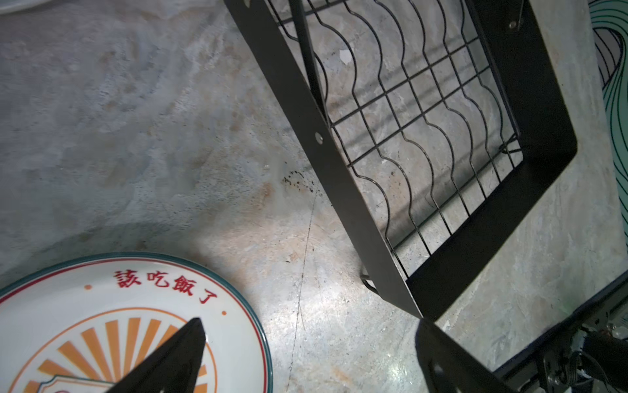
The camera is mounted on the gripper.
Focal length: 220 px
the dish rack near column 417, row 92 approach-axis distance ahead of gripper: 20.9 centimetres
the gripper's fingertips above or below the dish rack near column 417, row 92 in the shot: below
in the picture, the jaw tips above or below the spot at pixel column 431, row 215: below
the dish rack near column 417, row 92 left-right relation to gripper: right
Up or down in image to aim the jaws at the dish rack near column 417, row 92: up
